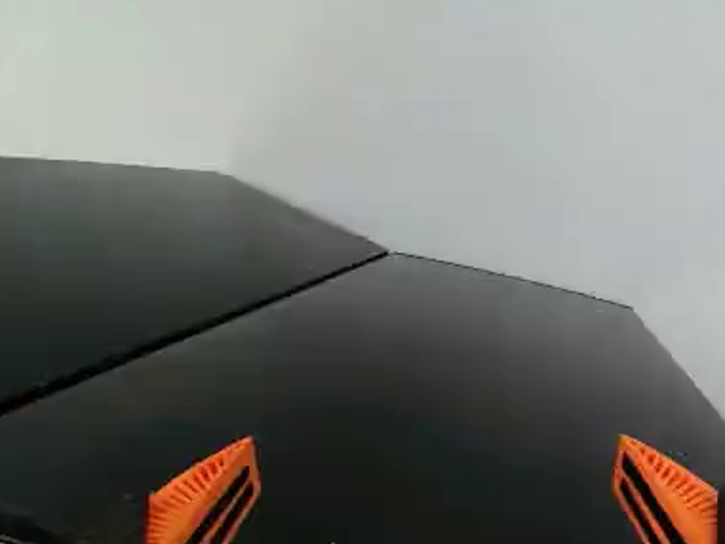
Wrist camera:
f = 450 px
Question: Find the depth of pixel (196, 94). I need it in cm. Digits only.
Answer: 102.0

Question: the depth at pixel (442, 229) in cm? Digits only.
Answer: 88.2

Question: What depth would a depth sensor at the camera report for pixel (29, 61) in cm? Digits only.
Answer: 115.2

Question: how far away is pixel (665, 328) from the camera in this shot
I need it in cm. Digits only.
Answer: 75.5

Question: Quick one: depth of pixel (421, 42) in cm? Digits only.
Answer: 84.8

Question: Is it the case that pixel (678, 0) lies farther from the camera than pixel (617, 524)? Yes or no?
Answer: Yes

